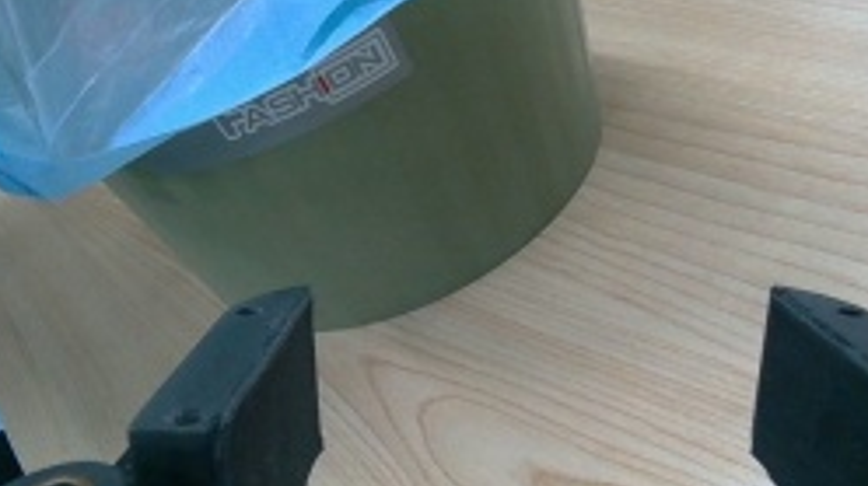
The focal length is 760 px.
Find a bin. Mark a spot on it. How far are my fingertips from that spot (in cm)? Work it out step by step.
Where the fingertips would meet: pixel (531, 340), depth ≈ 11.2 cm
Bin: pixel (386, 173), depth ≈ 20.6 cm
Forward = object depth - fingertip depth = 20.6 - 11.2 = 9.4 cm
Right of the fingertips ≈ -3.2 cm
Down from the fingertips ≈ -4.0 cm
Straight-line distance = sqrt(forward^2 + right^2 + down^2) = sqrt(9.4^2 + (-3.2)^2 + (-4.0)^2) = 10.7 cm
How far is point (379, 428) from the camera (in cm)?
21.0
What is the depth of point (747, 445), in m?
0.167
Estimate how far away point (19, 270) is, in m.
0.368
